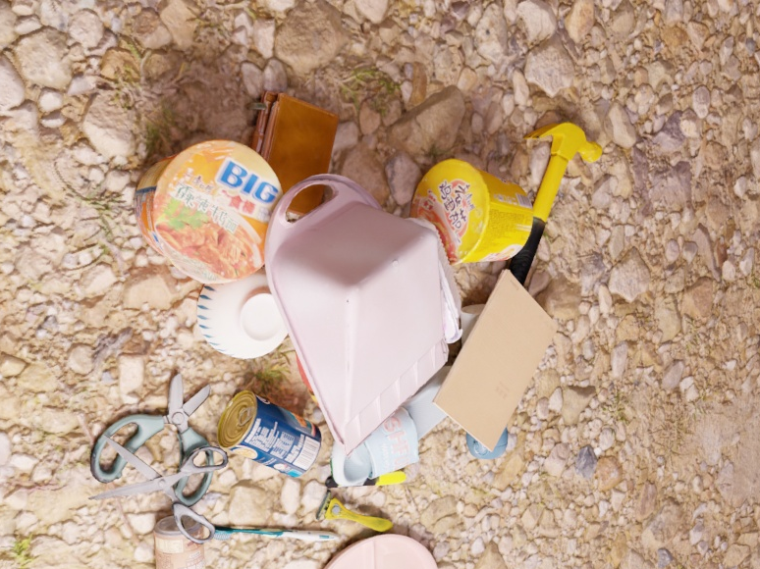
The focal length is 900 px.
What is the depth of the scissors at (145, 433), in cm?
106.4
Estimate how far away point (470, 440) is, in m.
1.251
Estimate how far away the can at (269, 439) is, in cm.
111.2
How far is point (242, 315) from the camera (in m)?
1.039
